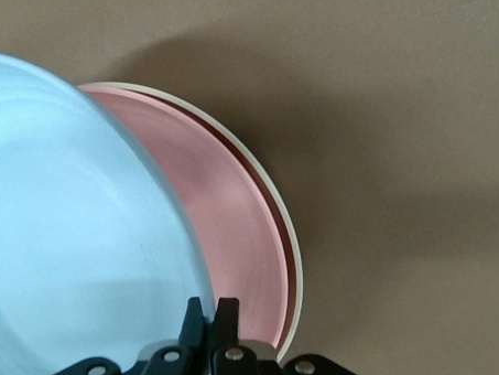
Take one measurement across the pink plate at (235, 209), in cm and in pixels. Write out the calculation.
True size ≈ 13.7 cm
Opposite edges: (145, 87), (297, 323)
Size in the image = √((297 - 145)² + (323 - 87)²) = 281 px
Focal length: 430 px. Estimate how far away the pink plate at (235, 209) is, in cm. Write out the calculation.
Distance = focal length · true size / size in the image = 430 · 13.7 / 281 = 21.0 cm
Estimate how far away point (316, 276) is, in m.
0.228
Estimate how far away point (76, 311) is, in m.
0.205
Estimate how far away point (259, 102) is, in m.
0.214
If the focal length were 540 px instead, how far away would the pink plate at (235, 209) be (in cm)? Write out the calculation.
Distance = focal length · true size / size in the image = 540 · 13.7 / 281 = 26.3 cm
